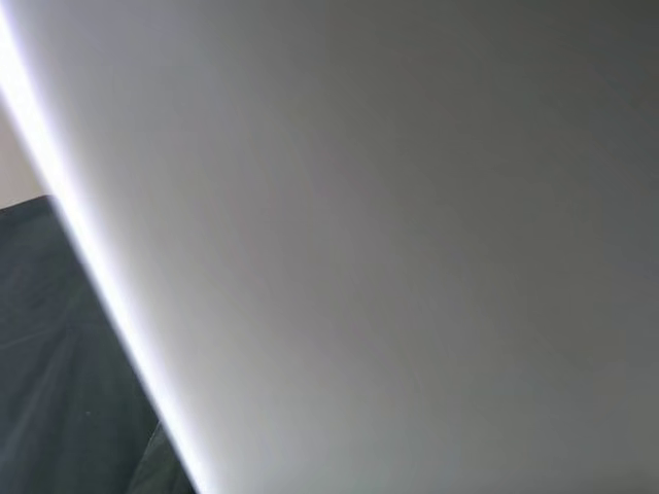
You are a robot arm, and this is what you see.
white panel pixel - column 391, row 227
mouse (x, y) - Not in this picture.
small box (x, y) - Not in the image.
